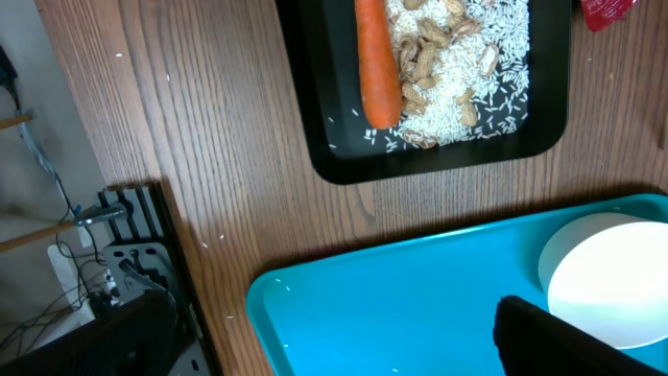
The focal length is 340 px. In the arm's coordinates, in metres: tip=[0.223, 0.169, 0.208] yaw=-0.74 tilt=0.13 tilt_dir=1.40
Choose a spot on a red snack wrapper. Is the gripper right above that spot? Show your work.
Red snack wrapper: at (597, 17)
Going straight down, the gripper lands at: (351, 144)
Offset right in the picture ~ 0.160 m
Offset up in the picture ~ 0.097 m
Picture right, in the arm's axes = (cos(yaw), sin(yaw)) = (cos(-0.74), sin(-0.74)) = (0.738, -0.674)
Picture up, in the arm's axes = (-sin(yaw), cos(yaw)) = (0.674, 0.738)
Move = offset right * picture right + offset up * picture up = 0.160 * (0.738, -0.674) + 0.097 * (0.674, 0.738) = (0.183, -0.036) m
Goal = tip + move = (0.223, 0.169) + (0.183, -0.036) = (0.406, 0.133) m
Length of the move = sqrt(0.183**2 + (-0.036)**2) = 0.187 m
Lined up (within 0.02 m)? 0.187 >= 0.02, so no
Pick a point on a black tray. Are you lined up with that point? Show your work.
Black tray: at (318, 26)
Going straight down, the gripper lands at: (351, 144)
Offset right in the picture ~ -0.028 m
Offset up in the picture ~ 0.093 m
Picture right, in the arm's axes = (cos(yaw), sin(yaw)) = (cos(-0.74), sin(-0.74)) = (0.738, -0.674)
Picture up, in the arm's axes = (-sin(yaw), cos(yaw)) = (0.674, 0.738)
Move = offset right * picture right + offset up * picture up = -0.028 * (0.738, -0.674) + 0.093 * (0.674, 0.738) = (0.042, 0.088) m
Goal = tip + move = (0.223, 0.169) + (0.042, 0.088) = (0.265, 0.257) m
Length of the move = sqrt(0.042**2 + 0.088**2) = 0.098 m
Lined up (within 0.02 m)? 0.098 >= 0.02, so no
